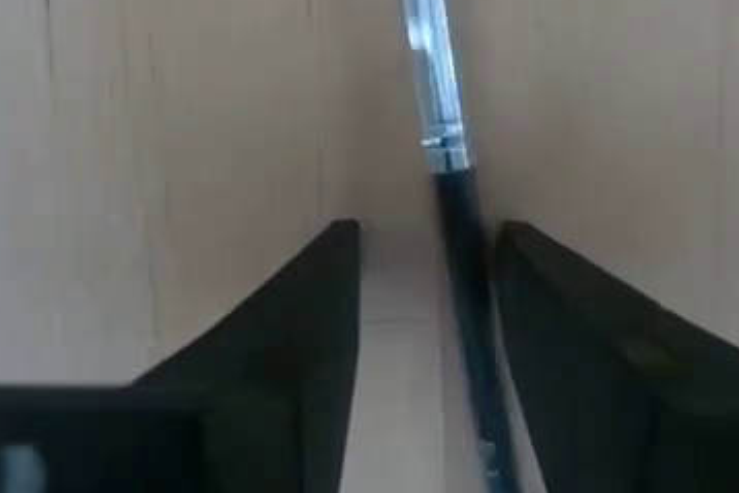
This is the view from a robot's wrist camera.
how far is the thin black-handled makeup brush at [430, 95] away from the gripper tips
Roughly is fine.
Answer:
1 in
